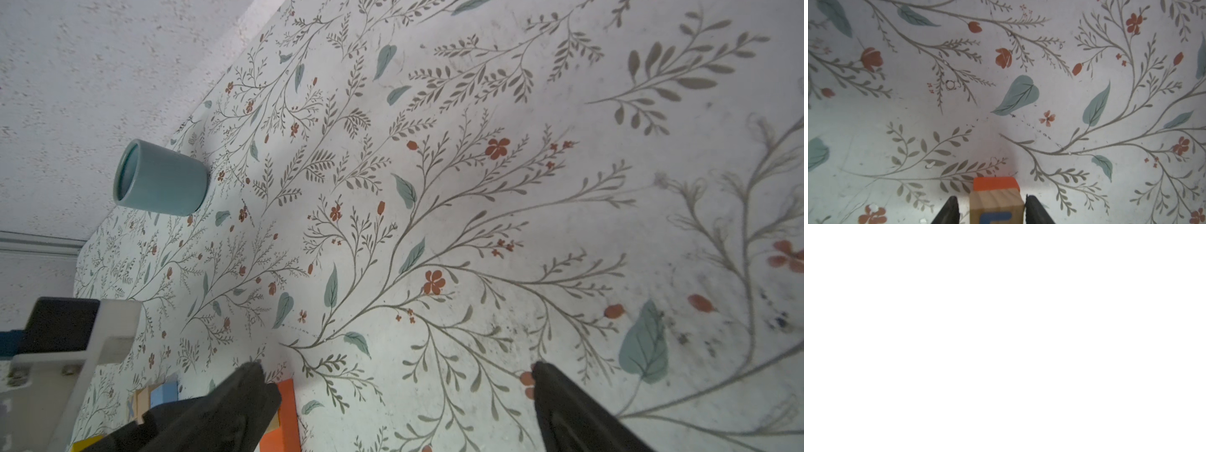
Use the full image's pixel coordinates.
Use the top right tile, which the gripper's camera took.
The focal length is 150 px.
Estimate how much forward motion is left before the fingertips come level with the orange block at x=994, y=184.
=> 1.1 cm.
